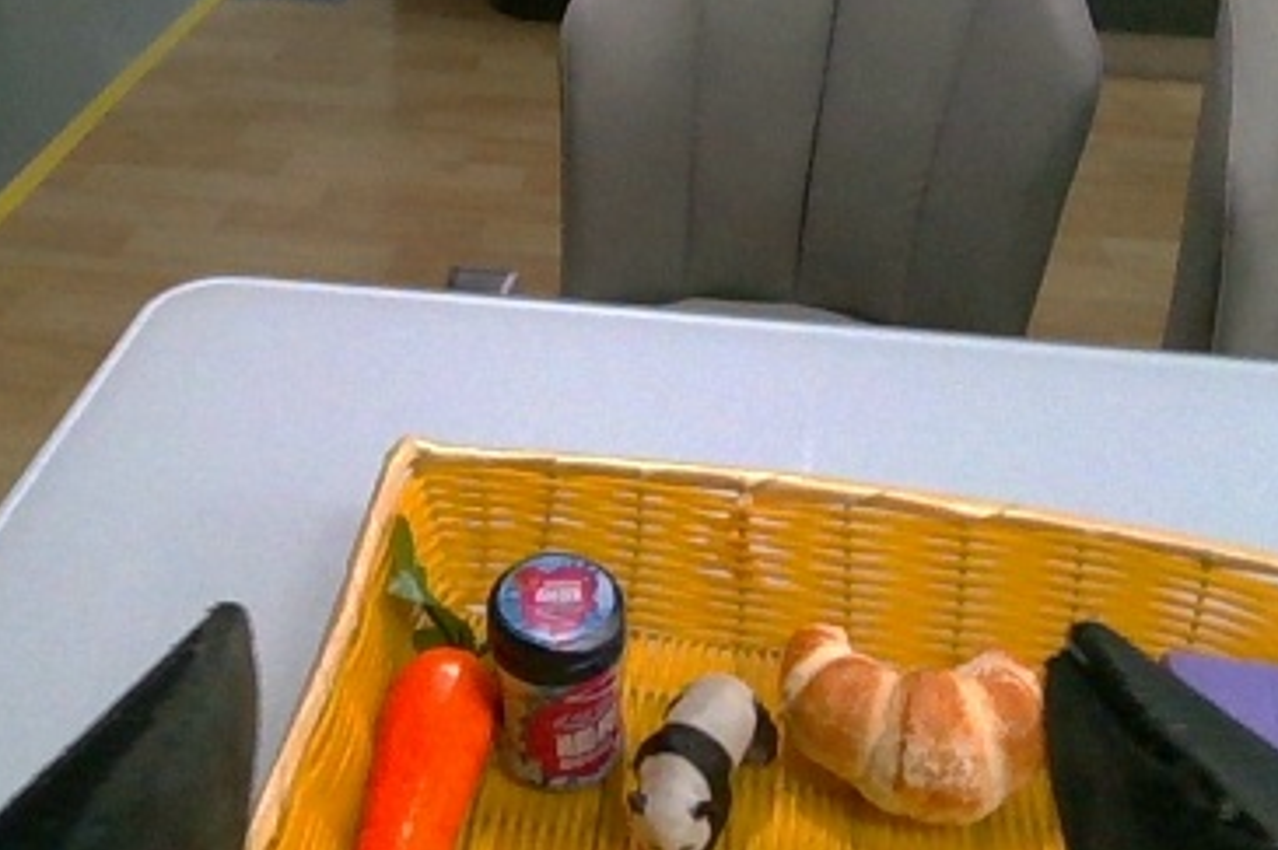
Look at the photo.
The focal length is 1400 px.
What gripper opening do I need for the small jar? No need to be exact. 40 millimeters.
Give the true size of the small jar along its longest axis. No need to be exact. 84 millimeters.
